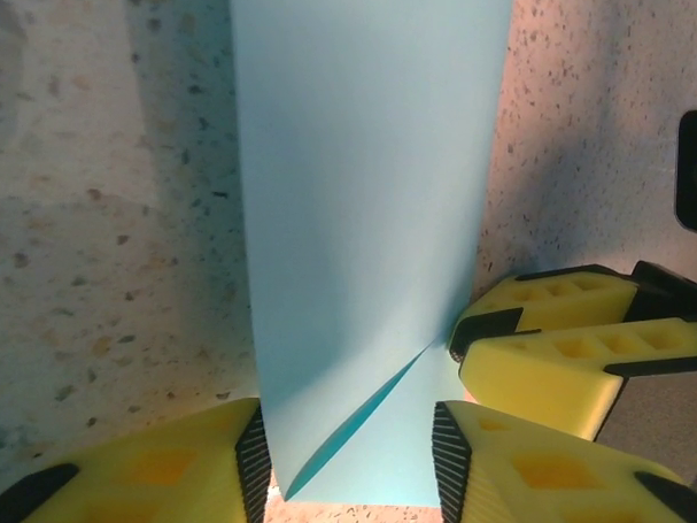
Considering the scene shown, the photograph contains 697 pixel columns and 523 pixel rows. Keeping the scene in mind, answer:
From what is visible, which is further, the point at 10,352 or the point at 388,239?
the point at 388,239

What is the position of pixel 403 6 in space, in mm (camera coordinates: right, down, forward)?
(12, -55, 95)

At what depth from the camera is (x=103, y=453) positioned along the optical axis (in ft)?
0.217

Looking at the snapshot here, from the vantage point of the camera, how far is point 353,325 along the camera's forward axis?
4.44 inches

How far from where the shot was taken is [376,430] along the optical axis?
0.437 feet

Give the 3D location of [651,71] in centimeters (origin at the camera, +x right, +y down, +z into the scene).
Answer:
(15.4, -9.6, 22.3)

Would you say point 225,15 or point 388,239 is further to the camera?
point 388,239

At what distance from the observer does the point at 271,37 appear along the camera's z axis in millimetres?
80

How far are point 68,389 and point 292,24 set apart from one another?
0.075m

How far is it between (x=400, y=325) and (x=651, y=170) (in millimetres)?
238

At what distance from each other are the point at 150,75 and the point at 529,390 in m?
0.115

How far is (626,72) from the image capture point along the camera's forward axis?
20.1 centimetres

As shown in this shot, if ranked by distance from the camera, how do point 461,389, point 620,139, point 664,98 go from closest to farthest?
point 461,389
point 620,139
point 664,98

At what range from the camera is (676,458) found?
116 millimetres

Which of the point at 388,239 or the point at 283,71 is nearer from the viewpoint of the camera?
the point at 283,71

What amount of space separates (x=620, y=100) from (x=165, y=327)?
22.0 centimetres

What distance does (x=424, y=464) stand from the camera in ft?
0.546

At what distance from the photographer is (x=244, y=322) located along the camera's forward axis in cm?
9.5

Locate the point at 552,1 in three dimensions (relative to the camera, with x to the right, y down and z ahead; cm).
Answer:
(6.6, -8.4, 14.2)

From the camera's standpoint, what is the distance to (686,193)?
0.505 ft

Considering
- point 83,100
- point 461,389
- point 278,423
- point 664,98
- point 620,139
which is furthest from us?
point 664,98

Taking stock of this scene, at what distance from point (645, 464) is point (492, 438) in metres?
0.021

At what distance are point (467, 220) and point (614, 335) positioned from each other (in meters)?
0.053
